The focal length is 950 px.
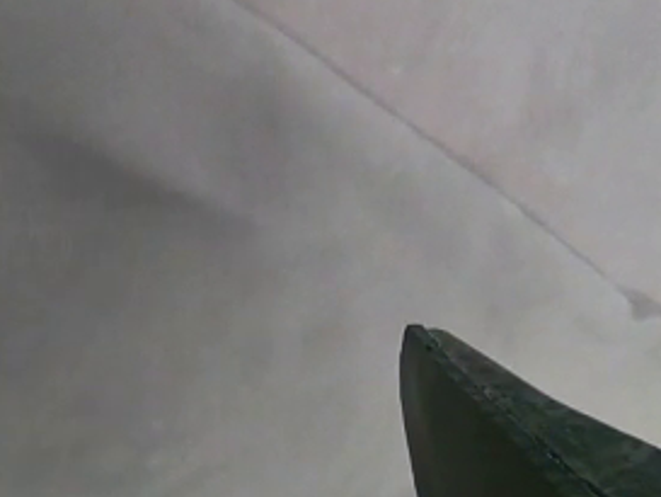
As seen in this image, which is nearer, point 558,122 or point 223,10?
point 223,10

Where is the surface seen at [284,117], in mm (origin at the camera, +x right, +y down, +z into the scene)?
(-9, -24, 172)

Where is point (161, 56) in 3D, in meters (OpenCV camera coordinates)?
(-0.029, -0.033, 0.159)

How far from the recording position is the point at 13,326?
16.4 centimetres

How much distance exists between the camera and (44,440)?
0.17 metres

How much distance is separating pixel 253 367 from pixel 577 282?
0.246ft

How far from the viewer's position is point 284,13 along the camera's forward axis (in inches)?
6.54

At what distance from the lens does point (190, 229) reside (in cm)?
17.2

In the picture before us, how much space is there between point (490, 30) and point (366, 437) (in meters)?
0.09

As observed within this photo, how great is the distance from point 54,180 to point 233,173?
3.3 centimetres

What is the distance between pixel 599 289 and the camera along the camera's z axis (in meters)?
0.22

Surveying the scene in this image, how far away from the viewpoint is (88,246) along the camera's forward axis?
6.48 inches

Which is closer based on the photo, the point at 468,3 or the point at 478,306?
the point at 468,3

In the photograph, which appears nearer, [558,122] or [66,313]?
[66,313]

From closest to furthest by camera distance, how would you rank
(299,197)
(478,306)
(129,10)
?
(129,10)
(299,197)
(478,306)

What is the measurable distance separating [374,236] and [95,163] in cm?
5.7

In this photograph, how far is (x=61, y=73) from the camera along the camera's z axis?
0.15 meters

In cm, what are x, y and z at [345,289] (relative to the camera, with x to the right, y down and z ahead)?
(0.2, 0.8, 19.0)

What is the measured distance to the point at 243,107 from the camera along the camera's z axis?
16.8cm

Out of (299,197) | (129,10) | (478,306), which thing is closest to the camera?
(129,10)

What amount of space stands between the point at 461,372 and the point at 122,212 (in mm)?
72

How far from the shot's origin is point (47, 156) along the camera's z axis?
0.514 feet

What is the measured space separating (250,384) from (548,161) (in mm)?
76
